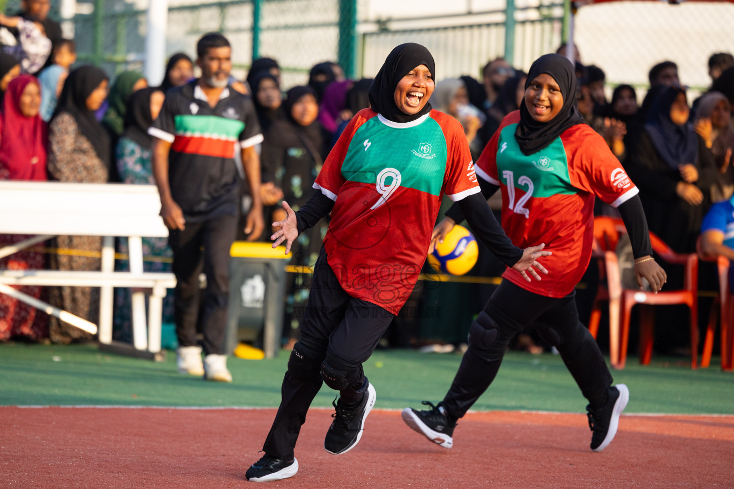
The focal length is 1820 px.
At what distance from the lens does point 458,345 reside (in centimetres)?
1983

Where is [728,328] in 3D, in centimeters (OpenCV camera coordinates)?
(347, 81, 1744)

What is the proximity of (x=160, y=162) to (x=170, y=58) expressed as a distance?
5.87m

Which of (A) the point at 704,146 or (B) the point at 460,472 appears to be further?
(A) the point at 704,146

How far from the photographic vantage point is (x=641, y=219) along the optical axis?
9.15 m

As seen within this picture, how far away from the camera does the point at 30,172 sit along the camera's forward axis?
693 inches

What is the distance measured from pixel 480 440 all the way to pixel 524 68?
14.7 m

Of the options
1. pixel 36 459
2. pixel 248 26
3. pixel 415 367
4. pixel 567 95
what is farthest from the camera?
pixel 248 26

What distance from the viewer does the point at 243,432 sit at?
10.1 m

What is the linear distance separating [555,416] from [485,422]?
34.7 inches

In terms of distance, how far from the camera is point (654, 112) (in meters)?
19.5

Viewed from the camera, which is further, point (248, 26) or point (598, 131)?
point (248, 26)

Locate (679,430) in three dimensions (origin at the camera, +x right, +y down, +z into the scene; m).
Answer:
(1.94, 1.16, 11.29)

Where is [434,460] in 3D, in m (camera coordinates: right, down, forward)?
(0.34, 1.09, 9.16)

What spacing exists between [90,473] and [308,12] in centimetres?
1987

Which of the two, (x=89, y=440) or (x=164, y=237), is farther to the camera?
(x=164, y=237)

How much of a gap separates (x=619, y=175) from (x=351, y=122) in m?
1.73

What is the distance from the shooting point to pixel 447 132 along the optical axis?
813 cm

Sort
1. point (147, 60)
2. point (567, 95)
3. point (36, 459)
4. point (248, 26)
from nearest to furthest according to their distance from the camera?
point (36, 459) < point (567, 95) < point (147, 60) < point (248, 26)

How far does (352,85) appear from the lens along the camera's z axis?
2128cm

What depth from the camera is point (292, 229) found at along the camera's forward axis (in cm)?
784

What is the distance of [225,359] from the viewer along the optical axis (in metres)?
14.4

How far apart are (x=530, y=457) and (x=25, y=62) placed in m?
12.0
